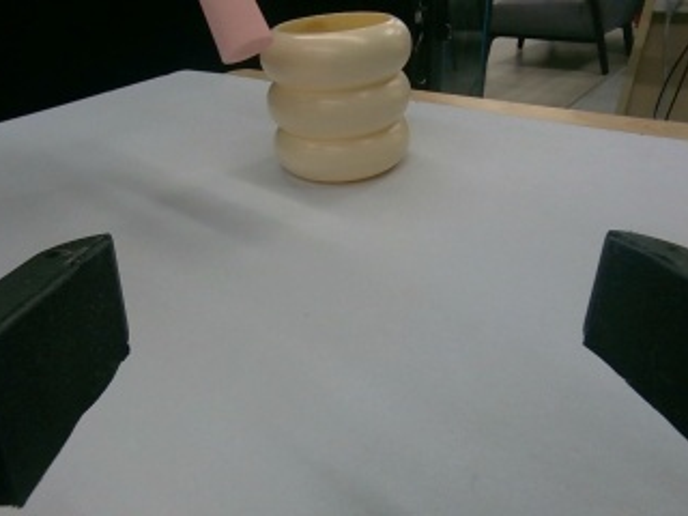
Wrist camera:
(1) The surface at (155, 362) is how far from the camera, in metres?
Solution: 0.202 metres
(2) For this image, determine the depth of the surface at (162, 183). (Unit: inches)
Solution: 14.1 inches
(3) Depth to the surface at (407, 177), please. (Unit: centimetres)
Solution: 34.0 centimetres
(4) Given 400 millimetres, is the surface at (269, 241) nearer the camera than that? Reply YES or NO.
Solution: YES
